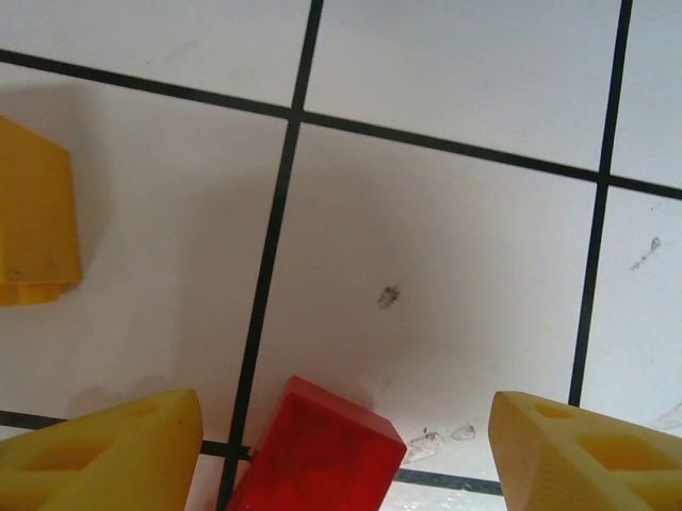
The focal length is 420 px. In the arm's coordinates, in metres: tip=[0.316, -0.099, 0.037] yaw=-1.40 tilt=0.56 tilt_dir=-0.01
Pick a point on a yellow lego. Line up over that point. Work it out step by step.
Yellow lego: at (33, 229)
Going straight down, the gripper lands at: (336, 392)
Offset right in the picture ≈ -0.076 m
Offset up in the picture ≈ 0.042 m
Picture right, in the arm's axes = (cos(yaw), sin(yaw)) = (cos(-1.40), sin(-1.40)) = (0.170, -0.985)
Picture up, in the arm's axes = (-sin(yaw), cos(yaw)) = (0.985, 0.170)
Move = offset right · picture right + offset up · picture up = -0.076 · (0.170, -0.985) + 0.042 · (0.985, 0.170) = (0.028, 0.082) m
Goal = tip + move = (0.316, -0.099) + (0.028, 0.082) = (0.344, -0.017) m
Length of the move = √(0.028² + 0.082²) = 0.087 m
Lined up before the move (within 0.02 m)? 0.087 ≥ 0.02, so no
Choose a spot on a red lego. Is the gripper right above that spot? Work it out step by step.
Red lego: at (313, 454)
Going straight down, the gripper lands at: (336, 392)
Offset right in the picture ≈ -0.006 m
Offset up in the picture ≈ -0.013 m
Picture right, in the arm's axes = (cos(yaw), sin(yaw)) = (cos(-1.40), sin(-1.40)) = (0.170, -0.985)
Picture up, in the arm's axes = (-sin(yaw), cos(yaw)) = (0.985, 0.170)
Move = offset right · picture right + offset up · picture up = -0.006 · (0.170, -0.985) + (-0.013) · (0.985, 0.170) = (-0.014, 0.004) m
Goal = tip + move = (0.316, -0.099) + (-0.014, 0.004) = (0.302, -0.095) m
Length of the move = √((-0.014)² + 0.004²) = 0.015 m
Lined up (within 0.02 m)? 0.015 < 0.02, so yes
